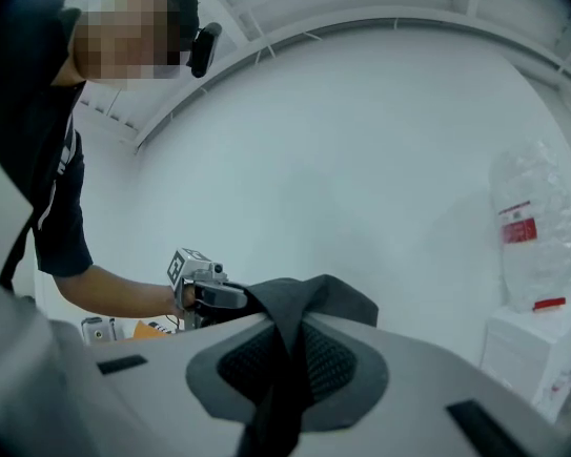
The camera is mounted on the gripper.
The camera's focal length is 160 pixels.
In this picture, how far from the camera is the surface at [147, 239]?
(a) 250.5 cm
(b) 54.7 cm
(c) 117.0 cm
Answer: c
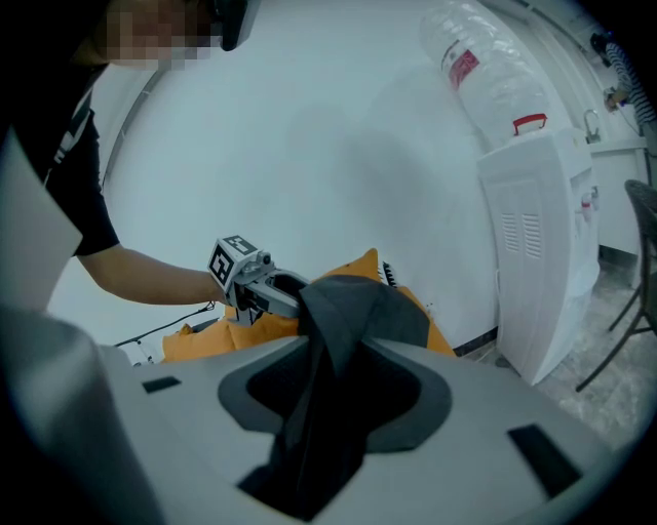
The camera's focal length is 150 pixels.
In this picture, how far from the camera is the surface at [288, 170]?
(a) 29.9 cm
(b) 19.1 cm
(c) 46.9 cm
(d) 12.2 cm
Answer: c
